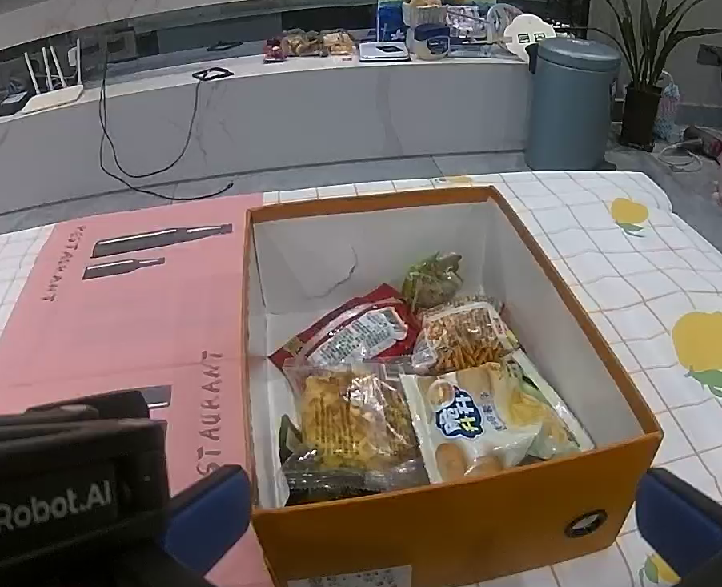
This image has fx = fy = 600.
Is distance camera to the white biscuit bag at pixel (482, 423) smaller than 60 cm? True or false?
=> True
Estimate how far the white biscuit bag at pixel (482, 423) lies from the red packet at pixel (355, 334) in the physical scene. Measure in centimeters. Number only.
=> 12.9
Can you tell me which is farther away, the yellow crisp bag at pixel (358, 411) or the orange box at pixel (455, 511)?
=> yellow crisp bag
